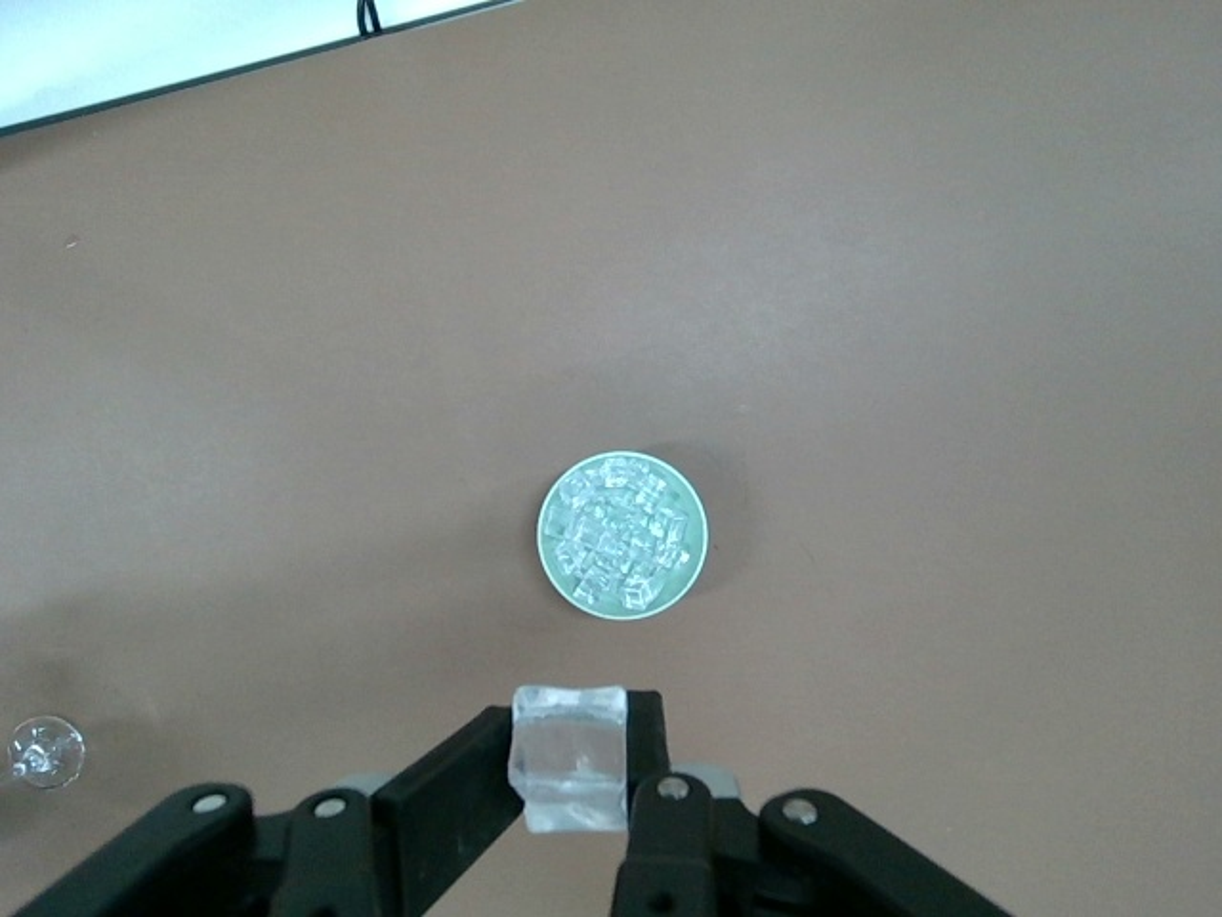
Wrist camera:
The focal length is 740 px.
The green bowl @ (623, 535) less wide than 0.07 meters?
No
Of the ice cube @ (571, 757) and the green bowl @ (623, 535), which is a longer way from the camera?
The green bowl, I'd say.
